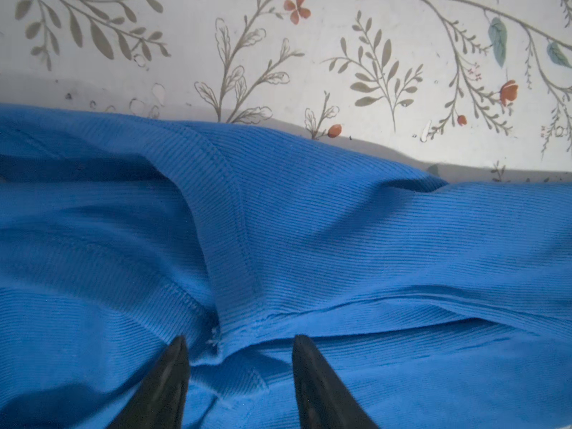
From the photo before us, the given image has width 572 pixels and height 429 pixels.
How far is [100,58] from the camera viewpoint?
0.302 ft

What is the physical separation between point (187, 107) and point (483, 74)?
0.160m

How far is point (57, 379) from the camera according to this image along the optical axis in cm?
10.8

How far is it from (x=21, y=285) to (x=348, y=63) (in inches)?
7.18

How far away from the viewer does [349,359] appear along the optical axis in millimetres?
151

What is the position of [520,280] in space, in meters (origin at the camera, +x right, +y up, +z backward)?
(0.136, -0.036, -0.171)

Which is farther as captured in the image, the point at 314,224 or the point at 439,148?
the point at 439,148

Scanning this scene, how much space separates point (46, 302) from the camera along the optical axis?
0.099 m

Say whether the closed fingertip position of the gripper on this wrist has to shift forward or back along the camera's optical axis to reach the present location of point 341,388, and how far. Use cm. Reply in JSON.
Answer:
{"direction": "back", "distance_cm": 2.3}

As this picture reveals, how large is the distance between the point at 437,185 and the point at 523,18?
9.4 cm

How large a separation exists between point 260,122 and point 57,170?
0.315 ft

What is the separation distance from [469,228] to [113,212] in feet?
0.590

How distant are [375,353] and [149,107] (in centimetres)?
17.7

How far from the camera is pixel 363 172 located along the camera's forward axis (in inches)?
5.03

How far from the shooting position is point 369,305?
0.480ft

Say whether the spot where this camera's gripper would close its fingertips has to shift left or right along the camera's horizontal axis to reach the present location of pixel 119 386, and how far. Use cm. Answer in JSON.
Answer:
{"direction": "left", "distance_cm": 7.0}

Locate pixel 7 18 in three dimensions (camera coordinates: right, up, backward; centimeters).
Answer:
(-11.4, 7.6, -7.9)

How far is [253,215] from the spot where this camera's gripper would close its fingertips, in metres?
0.054

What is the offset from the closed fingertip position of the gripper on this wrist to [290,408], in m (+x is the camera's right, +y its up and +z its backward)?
(0.020, -0.064, -0.061)

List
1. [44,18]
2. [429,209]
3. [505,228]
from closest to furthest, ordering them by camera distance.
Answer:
1. [44,18]
2. [429,209]
3. [505,228]

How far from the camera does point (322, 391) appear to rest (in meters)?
0.068

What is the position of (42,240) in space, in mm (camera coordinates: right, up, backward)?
(-108, -11, -90)

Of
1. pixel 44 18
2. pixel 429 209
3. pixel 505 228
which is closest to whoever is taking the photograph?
pixel 44 18

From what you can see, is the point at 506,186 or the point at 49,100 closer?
the point at 49,100

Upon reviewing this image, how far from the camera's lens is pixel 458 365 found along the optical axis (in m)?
0.182

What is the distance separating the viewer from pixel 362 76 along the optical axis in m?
0.131

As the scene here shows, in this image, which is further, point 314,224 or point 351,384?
point 351,384
